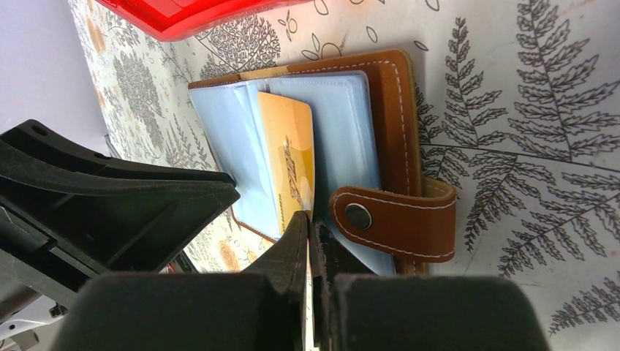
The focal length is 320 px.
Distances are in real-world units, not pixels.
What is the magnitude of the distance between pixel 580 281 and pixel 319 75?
9.8 cm

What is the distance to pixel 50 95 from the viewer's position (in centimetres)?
54.2

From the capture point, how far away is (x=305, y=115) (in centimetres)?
12.4

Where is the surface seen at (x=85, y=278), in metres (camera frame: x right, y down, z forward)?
(-0.123, 0.054, 0.169)

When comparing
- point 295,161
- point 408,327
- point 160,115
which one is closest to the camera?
point 408,327

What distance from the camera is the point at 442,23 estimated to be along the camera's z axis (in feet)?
0.28

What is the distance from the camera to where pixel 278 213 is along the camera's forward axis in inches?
6.98

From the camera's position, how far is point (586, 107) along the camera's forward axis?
2.70 inches

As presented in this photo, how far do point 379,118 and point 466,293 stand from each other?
0.08m

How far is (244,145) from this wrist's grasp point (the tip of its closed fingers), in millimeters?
63

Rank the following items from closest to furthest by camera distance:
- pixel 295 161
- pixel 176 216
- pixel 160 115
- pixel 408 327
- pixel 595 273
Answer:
pixel 408 327
pixel 595 273
pixel 295 161
pixel 176 216
pixel 160 115

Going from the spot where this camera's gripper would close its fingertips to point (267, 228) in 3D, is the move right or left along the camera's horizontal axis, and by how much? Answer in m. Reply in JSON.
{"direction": "left", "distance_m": 0.029}

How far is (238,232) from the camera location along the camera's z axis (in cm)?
25.2

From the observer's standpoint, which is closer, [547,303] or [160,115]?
[547,303]

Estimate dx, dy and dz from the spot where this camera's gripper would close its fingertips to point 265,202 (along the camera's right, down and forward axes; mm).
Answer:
(-28, -4, 41)

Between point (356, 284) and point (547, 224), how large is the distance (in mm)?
76

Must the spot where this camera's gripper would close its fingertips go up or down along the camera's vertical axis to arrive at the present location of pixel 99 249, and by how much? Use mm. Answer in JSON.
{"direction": "down", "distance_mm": 19}

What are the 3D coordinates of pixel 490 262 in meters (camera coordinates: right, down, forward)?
(0.056, 0.026, 0.098)

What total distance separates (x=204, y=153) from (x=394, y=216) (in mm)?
191

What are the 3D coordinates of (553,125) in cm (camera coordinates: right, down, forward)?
(5.7, -1.3, 7.4)

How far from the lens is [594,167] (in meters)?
0.07

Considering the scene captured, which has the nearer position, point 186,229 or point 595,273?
point 595,273

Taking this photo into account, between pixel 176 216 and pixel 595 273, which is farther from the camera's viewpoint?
pixel 176 216

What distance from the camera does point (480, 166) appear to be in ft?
0.30

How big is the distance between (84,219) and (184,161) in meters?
0.14

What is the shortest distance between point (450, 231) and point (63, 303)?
0.621 ft

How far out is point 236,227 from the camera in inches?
9.94
